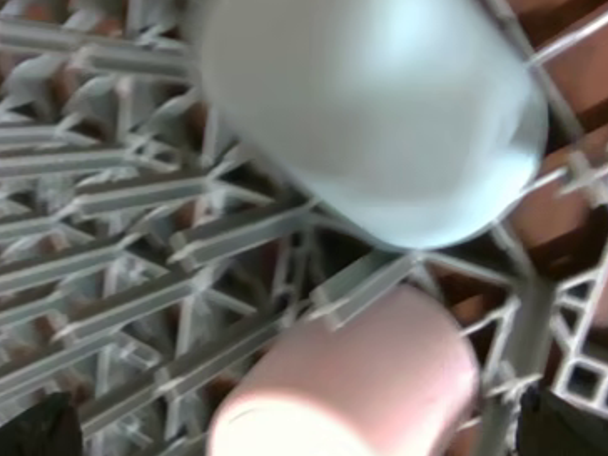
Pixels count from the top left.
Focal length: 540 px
shallower of the spot at x=116, y=274 and the spot at x=191, y=10: the spot at x=191, y=10
farther from camera (the spot at x=488, y=334 vs the spot at x=224, y=451): the spot at x=488, y=334
the spot at x=216, y=453 or the spot at x=281, y=281 farther away: the spot at x=281, y=281
estimated depth of the spot at x=171, y=316: 29.3 centimetres
est. distance the spot at x=116, y=274 to the spot at x=281, y=281: 10.7 centimetres
